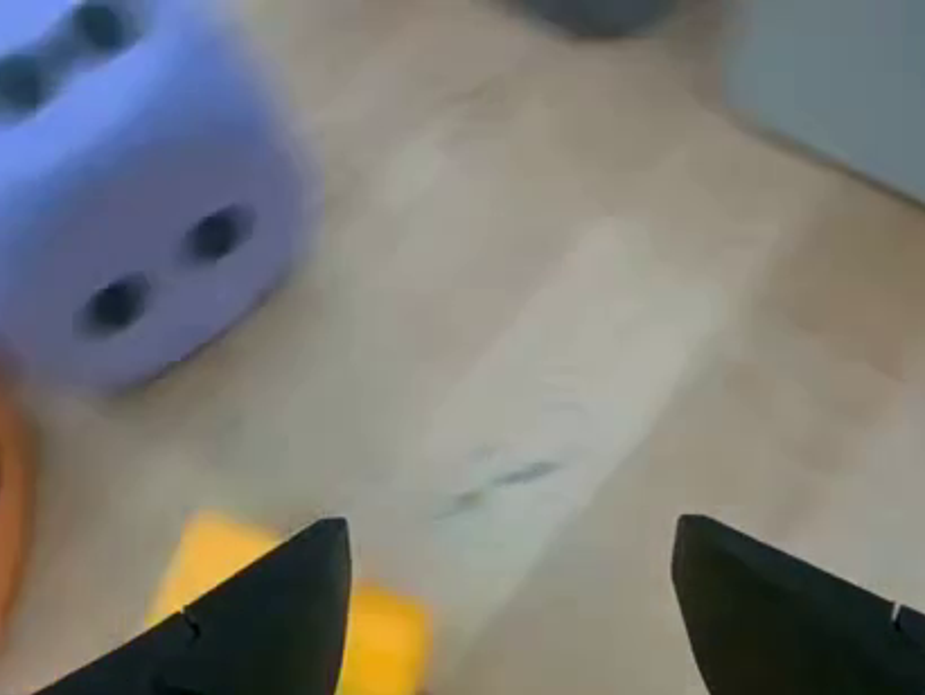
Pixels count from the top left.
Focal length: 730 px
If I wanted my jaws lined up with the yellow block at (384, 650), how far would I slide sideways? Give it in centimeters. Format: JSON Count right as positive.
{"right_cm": -2.2}
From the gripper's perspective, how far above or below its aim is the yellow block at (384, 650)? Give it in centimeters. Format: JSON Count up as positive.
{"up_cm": -4.9}
